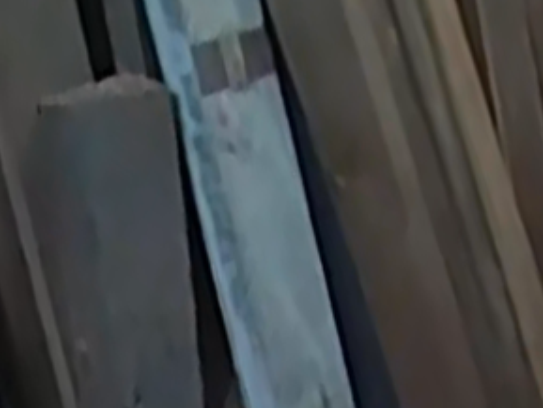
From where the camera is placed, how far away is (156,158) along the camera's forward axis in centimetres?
135.3

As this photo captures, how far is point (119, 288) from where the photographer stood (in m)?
1.377

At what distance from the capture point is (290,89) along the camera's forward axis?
1385 mm

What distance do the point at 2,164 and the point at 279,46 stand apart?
30.1cm

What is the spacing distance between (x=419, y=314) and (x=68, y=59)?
450 mm

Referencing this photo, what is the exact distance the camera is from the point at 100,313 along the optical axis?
1383 millimetres

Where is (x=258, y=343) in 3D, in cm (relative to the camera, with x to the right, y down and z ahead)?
(-1.4, 15.0, 145.4)

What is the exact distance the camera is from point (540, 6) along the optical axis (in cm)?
152.7

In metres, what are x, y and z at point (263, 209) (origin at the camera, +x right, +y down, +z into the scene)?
(-0.008, 0.006, 1.409)

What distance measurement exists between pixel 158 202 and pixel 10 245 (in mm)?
155

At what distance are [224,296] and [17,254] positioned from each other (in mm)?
220

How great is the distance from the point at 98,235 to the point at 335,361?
323mm

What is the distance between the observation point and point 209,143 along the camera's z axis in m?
1.370

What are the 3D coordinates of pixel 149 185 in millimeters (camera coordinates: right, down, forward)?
(-122, -19, 1356)

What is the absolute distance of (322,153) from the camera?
140.7 cm

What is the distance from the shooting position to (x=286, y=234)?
143.2 cm

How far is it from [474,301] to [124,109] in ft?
1.375

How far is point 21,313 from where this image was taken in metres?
1.370
